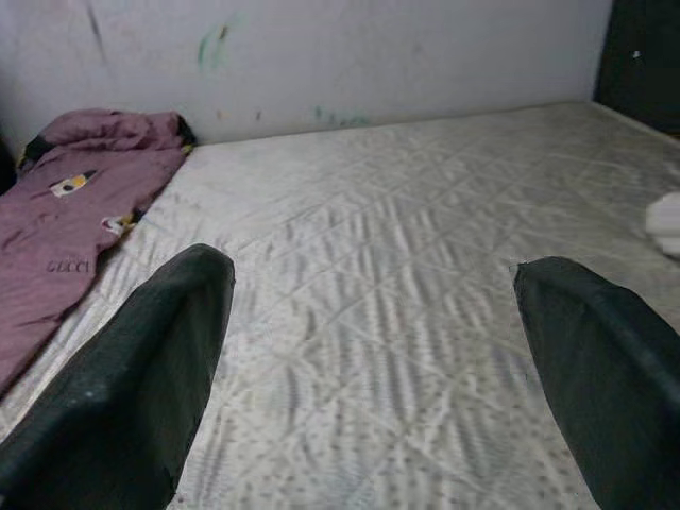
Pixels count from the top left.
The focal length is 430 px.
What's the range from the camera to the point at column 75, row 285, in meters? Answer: Approximately 0.76 m.
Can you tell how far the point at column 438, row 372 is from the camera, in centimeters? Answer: 53 cm from the camera.
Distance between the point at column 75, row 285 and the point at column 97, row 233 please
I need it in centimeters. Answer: Around 15 cm, point to point.
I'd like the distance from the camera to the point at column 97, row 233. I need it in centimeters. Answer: The point at column 97, row 233 sits about 86 cm away.
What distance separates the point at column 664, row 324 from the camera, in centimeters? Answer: 7 cm, roughly.
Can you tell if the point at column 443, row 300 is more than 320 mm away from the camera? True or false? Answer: True
